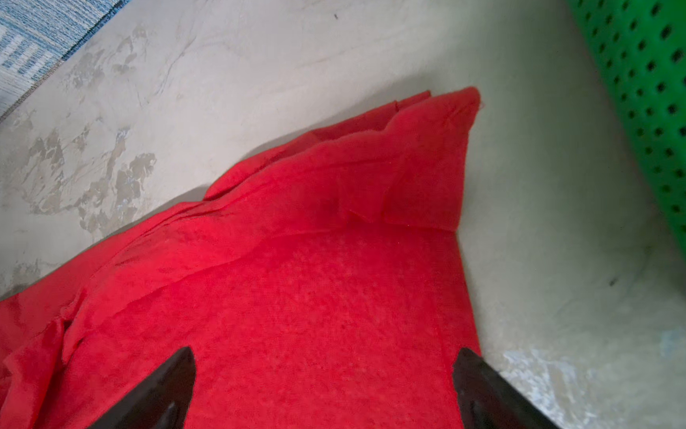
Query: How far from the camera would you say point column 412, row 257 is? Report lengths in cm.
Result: 15.3
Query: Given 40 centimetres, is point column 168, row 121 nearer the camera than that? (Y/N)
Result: Y
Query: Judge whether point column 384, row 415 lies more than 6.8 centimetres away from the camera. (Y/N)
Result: Y
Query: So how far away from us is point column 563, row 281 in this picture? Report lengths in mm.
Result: 131
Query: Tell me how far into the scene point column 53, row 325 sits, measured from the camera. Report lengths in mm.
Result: 235
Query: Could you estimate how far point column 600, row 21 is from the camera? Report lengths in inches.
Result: 4.5
